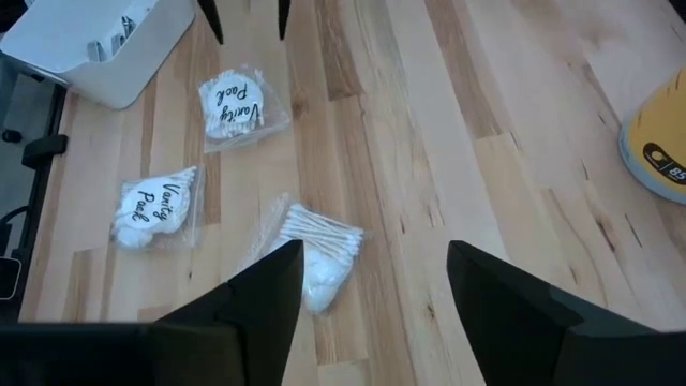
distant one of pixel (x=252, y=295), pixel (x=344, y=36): pixel (x=344, y=36)
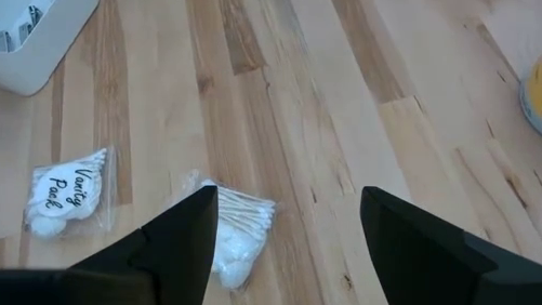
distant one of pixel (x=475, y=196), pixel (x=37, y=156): pixel (x=37, y=156)
